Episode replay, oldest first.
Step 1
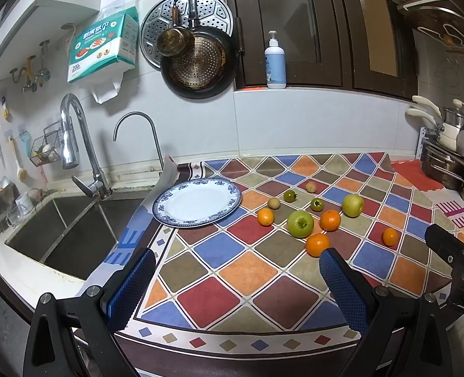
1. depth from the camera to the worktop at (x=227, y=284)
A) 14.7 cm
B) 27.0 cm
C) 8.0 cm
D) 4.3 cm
B)
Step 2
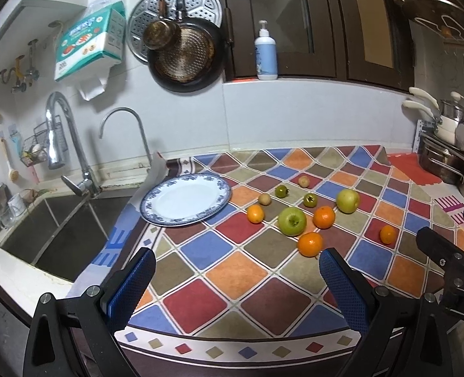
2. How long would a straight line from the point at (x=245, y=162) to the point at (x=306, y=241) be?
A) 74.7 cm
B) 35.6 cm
B)
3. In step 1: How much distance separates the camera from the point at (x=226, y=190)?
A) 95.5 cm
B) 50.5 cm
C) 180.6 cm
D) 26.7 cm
B)
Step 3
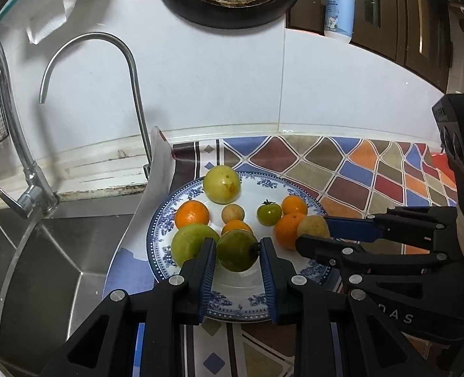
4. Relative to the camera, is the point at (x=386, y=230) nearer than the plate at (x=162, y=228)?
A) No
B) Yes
B)
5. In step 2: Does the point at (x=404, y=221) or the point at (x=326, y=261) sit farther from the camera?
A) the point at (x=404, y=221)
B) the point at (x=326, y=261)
A)
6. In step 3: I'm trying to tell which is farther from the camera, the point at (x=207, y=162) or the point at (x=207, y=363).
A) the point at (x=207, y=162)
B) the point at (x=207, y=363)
A)
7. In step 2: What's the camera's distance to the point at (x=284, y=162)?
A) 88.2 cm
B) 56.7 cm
B)
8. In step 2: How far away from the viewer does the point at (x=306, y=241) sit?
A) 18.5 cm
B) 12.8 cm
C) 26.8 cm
C)
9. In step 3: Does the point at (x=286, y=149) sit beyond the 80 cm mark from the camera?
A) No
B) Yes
A)
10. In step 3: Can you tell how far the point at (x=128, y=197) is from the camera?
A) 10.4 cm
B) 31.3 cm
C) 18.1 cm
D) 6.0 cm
B)
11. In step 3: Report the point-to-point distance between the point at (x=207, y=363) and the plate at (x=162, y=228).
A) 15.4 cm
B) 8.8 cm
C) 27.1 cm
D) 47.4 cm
A)
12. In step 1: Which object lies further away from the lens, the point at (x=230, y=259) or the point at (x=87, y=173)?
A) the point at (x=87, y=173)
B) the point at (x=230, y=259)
A)
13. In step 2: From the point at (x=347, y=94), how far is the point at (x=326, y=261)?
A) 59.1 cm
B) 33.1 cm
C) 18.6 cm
A)
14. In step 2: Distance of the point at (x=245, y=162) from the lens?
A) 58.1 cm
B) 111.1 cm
A)
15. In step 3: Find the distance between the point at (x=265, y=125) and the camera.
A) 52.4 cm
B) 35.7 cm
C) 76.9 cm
B)
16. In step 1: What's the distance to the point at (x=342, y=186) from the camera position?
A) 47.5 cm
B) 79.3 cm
A)
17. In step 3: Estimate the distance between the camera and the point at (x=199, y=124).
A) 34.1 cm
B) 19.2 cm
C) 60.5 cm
A)
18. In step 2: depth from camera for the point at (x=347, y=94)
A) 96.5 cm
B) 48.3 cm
B)
